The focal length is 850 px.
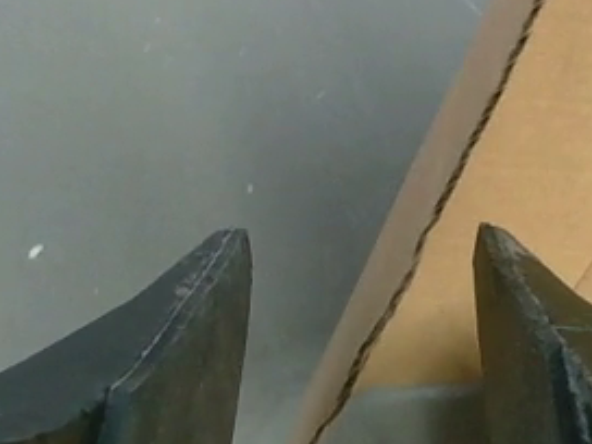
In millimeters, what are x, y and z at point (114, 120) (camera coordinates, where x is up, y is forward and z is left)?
(31, 257, 54)

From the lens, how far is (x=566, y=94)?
17.0 cm

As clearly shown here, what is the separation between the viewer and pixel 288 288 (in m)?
0.25

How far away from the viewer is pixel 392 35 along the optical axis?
0.28 m

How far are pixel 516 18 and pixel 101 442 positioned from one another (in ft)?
0.38

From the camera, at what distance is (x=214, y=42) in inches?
10.60

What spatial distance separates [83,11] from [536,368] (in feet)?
0.69

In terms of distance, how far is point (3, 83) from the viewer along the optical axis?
0.836 feet

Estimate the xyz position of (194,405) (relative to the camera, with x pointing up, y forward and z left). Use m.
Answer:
(-0.023, 0.110, 0.012)

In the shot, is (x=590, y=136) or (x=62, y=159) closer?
(x=590, y=136)

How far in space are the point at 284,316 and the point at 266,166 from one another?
0.05 m

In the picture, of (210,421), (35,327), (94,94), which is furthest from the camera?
(94,94)

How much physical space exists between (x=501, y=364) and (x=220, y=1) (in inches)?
7.35

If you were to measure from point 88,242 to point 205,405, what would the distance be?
0.457 feet

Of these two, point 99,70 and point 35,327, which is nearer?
point 35,327

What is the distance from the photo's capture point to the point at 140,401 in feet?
0.28

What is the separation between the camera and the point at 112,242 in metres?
0.25

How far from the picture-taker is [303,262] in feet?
0.84

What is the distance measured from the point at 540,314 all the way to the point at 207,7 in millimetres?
197

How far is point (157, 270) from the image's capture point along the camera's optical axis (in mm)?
248

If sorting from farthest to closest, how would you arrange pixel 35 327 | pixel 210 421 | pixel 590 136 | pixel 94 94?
pixel 94 94 → pixel 35 327 → pixel 590 136 → pixel 210 421

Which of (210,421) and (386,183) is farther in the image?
(386,183)

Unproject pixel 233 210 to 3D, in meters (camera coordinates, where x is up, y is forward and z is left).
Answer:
(0.004, 0.256, 0.018)
